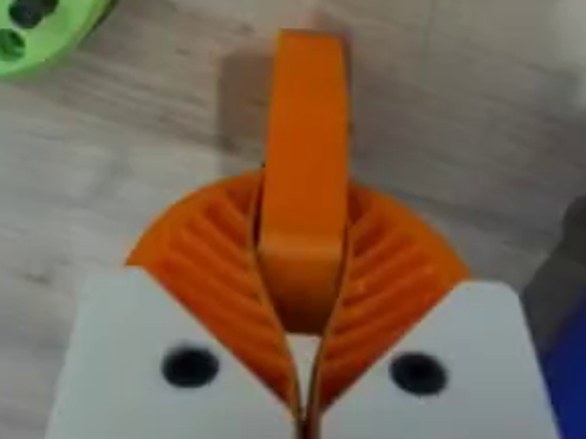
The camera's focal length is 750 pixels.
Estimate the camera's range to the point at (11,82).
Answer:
Roughly 23.6 cm.
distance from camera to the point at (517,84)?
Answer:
Roughly 23.1 cm.
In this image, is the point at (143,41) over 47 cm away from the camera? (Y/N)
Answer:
N.
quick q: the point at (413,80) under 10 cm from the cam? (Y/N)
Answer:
N.
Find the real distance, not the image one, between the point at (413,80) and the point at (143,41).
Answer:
Roughly 8.4 cm.
